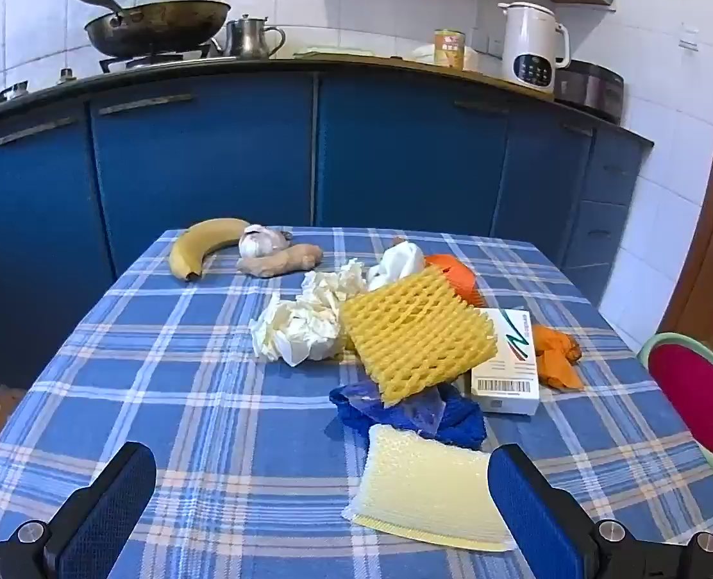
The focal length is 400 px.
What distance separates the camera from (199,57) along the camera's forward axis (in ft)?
2.368

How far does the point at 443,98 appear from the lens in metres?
0.724

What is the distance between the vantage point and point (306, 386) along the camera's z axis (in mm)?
268

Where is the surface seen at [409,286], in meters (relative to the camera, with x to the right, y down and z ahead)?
(0.035, -0.002, 0.257)

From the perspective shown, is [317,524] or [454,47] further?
[454,47]

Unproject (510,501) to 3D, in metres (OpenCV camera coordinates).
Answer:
(0.042, 0.055, 0.088)

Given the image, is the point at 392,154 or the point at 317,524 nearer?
the point at 317,524

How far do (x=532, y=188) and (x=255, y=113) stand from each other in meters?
0.717

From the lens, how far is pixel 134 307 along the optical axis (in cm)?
34.1

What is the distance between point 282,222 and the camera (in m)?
0.714

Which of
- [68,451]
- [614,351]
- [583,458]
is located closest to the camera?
[68,451]

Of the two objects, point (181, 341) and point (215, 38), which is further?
point (215, 38)

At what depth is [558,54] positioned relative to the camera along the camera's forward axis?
93.4cm

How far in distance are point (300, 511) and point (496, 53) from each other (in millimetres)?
1580

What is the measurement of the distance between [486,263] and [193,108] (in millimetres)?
498

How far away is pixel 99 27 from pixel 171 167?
383mm

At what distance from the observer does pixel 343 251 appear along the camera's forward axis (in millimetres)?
475

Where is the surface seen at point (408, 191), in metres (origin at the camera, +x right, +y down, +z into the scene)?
(0.107, -0.203, 0.796)

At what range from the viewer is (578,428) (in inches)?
9.68

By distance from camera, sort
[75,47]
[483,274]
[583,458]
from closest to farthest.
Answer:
[583,458] → [483,274] → [75,47]

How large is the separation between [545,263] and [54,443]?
58.1cm

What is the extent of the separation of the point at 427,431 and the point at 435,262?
0.170 meters

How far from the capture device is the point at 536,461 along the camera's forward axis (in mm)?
219
